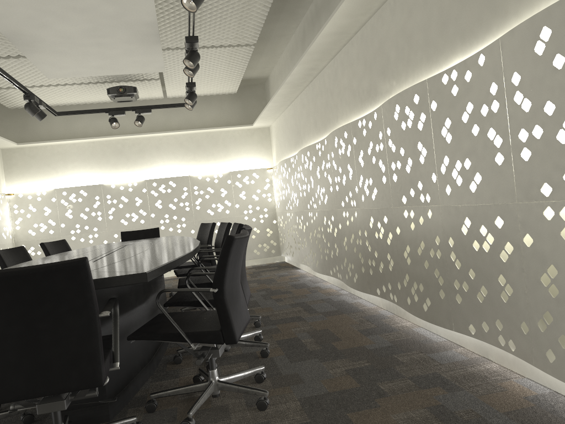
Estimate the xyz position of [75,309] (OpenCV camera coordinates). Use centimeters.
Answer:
(-70, 33, 165)

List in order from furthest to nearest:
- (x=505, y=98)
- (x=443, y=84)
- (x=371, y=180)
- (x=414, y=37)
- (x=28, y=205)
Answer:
(x=28, y=205)
(x=371, y=180)
(x=414, y=37)
(x=443, y=84)
(x=505, y=98)

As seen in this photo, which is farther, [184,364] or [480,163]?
[184,364]

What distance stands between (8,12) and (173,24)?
1567 mm

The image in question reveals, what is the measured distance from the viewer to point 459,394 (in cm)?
201

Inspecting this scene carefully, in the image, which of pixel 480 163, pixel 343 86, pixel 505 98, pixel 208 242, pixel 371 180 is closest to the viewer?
pixel 505 98

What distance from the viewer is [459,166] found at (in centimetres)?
242

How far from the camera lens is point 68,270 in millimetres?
1605

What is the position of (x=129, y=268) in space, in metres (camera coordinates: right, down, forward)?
(-0.66, 0.24, 2.10)

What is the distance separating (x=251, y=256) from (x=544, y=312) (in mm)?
5459

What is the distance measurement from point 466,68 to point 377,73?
3.72ft

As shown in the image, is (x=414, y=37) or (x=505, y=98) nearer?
(x=505, y=98)

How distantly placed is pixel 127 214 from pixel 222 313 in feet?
17.4

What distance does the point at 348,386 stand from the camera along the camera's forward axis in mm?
2221

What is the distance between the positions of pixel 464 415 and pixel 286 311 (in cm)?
221

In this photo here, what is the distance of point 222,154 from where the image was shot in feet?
23.6

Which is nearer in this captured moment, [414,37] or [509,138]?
[509,138]

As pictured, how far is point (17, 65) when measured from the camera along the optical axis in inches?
188

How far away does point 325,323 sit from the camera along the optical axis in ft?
11.1

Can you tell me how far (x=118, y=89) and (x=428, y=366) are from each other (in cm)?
454

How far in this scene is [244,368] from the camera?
8.65 ft

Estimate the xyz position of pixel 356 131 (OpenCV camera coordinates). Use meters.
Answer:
(0.54, -0.59, 3.59)

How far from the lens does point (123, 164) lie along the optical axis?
6923 millimetres
